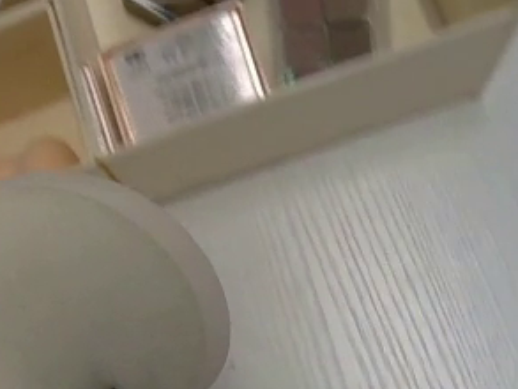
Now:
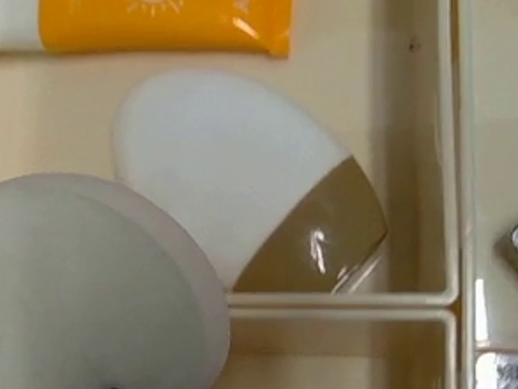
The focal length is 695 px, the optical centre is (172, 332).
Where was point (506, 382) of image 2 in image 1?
[131, 64]
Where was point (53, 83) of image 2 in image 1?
out of view
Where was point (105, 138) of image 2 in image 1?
out of view
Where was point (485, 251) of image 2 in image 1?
[119, 12]
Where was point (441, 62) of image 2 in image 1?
out of view
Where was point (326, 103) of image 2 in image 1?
out of view
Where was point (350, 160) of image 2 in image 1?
out of view
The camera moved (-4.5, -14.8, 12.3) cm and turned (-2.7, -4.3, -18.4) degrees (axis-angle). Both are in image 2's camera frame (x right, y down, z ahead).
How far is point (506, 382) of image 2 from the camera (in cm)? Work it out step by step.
In image 1: (131, 64)
Lens distortion: small
Without the rotation = (131, 64) rotated by (2.7, 4.3, 18.4) degrees = (276, 34)
Parallax in y = 34 − 382 = -348 px
Pixels from centre = 34 − 332 = -298 px
Depth = (focal length × move down − pixels from centre × move ahead) ÷ parallax = (695 × (-14.8) − (-298) × 12.3) ÷ (-348) = (-10286 − (-3665.4)) ÷ (-348) = -6620.6 ÷ (-348) = 19.0 cm
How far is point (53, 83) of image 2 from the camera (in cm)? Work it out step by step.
In image 1: out of view, so can't triangulate
Estimated depth ≈ 26.4 cm
